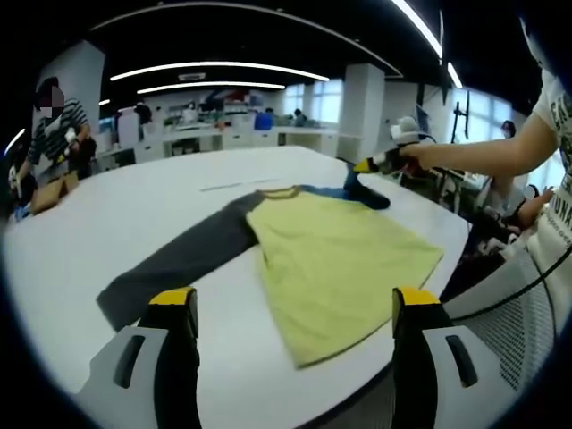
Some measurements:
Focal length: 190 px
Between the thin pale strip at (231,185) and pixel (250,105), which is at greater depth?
Pixel (250,105).

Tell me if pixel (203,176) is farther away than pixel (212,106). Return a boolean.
False

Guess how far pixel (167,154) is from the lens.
Around 2.01 m.

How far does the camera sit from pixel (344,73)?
Around 3.96 m.

